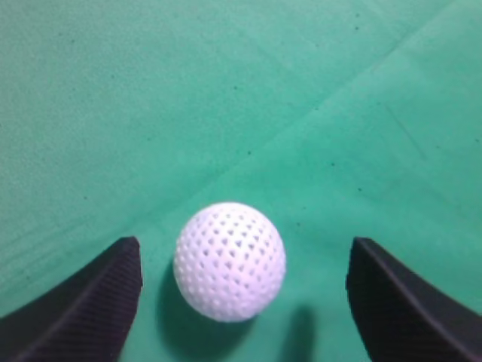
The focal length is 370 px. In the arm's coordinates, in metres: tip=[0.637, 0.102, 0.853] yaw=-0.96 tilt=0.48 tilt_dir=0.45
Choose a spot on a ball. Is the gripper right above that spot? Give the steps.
Ball: at (230, 261)
Going straight down, the gripper lands at: (248, 265)
Offset right in the image ≈ -0.006 m
Offset up in the image ≈ 0.002 m
Image right, in the arm's axes = (cos(yaw), sin(yaw)) = (cos(-0.96), sin(-0.96)) = (0.574, -0.819)
Image up, in the arm's axes = (-sin(yaw), cos(yaw)) = (0.819, 0.574)
Move = offset right × image right + offset up × image up = -0.006 × (0.574, -0.819) + 0.002 × (0.819, 0.574) = (-0.002, 0.006) m
New position = tip + move = (0.637, 0.102) + (-0.002, 0.006) = (0.635, 0.108) m
Distance to move = √((-0.002)² + 0.006²) = 0.006 m
Lined up (within 0.02 m)? 0.006 < 0.02, so yes
